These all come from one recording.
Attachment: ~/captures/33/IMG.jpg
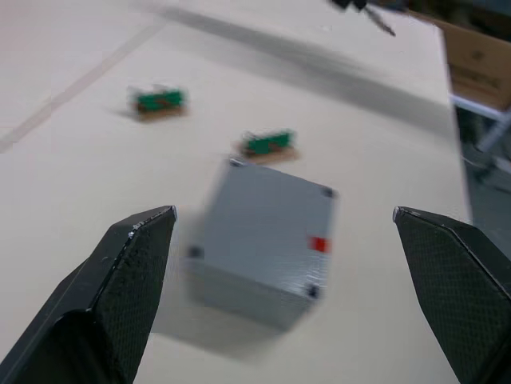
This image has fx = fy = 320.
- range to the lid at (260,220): 17.6 cm.
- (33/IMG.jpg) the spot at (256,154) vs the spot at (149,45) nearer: The spot at (256,154).
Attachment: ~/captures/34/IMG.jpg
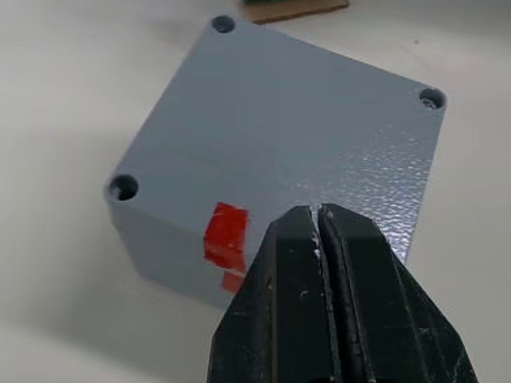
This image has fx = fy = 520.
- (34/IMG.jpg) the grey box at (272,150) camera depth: 13.6 cm.
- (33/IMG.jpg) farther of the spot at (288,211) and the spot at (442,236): The spot at (288,211).
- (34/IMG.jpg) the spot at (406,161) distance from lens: 13.7 cm.
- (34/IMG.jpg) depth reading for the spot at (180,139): 13.5 cm.
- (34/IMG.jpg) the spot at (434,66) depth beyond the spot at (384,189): 11.2 cm.
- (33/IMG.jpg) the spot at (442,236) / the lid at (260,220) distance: 10.9 cm.
